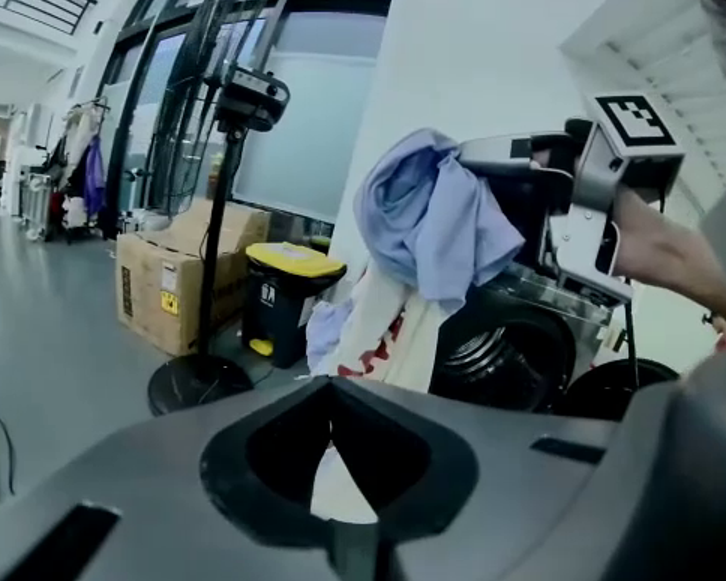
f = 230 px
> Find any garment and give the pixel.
(443, 213)
